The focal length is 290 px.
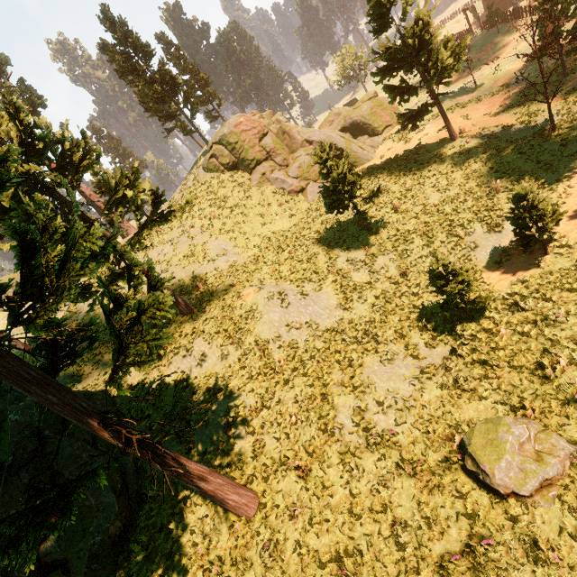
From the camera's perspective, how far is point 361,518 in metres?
7.73

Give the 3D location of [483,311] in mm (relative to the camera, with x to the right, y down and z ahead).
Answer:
(8203, 966, 12125)

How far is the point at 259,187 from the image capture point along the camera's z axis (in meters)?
29.1

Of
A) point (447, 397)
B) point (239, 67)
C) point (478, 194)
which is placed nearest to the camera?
point (447, 397)

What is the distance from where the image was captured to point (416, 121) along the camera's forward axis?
20047 mm

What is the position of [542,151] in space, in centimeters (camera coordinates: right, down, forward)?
(1535, -826, 1745)

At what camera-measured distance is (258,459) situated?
10164 millimetres

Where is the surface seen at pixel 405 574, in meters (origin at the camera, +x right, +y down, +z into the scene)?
(2.62, 6.42, 6.47)

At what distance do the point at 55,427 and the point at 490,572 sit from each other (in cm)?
1335

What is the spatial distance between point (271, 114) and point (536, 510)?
53839mm

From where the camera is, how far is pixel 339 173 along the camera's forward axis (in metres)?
15.9

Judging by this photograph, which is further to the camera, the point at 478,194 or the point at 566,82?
the point at 566,82

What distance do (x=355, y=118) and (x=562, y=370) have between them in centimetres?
3449

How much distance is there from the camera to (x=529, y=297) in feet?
37.0

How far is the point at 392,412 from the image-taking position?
31.9 feet

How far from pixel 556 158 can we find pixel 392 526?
20.8 m

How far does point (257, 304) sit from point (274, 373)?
4498mm

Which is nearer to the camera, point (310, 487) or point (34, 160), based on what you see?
point (310, 487)

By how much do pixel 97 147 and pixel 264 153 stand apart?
16584mm

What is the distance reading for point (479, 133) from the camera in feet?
71.4

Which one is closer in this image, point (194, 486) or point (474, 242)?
point (194, 486)

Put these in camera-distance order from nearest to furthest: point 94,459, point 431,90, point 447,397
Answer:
point 447,397 < point 94,459 < point 431,90

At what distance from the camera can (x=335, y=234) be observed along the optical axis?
20.0m
